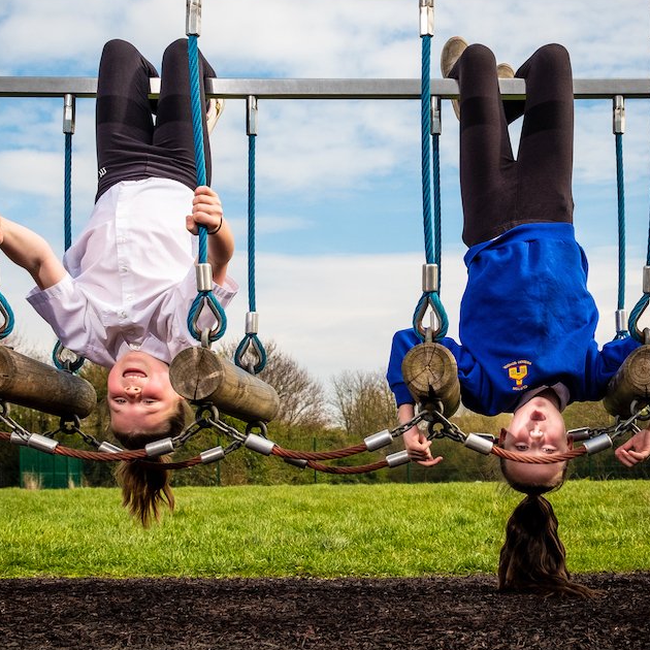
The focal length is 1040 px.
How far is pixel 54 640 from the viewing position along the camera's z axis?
4505 millimetres

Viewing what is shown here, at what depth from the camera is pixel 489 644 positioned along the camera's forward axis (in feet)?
14.6

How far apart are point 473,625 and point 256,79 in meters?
2.95

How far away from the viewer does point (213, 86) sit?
5425 millimetres

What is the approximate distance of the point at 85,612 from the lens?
5.21 meters

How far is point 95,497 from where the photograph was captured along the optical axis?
13042mm

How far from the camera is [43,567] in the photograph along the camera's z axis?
25.6ft

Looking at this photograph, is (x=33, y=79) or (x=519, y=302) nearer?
(x=519, y=302)

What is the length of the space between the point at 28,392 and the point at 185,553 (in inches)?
152

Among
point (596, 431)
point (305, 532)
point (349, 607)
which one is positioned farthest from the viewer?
point (305, 532)

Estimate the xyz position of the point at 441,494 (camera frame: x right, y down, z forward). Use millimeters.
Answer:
(1342, 1964, 12183)

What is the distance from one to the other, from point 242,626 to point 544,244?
2.22m

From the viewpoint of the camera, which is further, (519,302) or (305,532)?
(305,532)

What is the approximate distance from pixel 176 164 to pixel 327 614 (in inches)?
93.3

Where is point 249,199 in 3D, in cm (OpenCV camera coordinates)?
(-39, -64, 528)

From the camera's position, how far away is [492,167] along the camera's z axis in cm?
466

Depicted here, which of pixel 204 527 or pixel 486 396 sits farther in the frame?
pixel 204 527

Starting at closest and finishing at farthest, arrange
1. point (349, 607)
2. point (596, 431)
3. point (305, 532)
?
1. point (596, 431)
2. point (349, 607)
3. point (305, 532)

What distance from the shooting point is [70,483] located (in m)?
21.9

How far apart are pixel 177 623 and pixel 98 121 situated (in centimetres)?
250

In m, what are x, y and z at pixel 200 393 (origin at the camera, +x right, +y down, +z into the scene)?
(-0.48, 0.26, 3.98)

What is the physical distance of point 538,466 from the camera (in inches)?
177

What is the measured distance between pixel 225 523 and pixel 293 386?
40.9ft
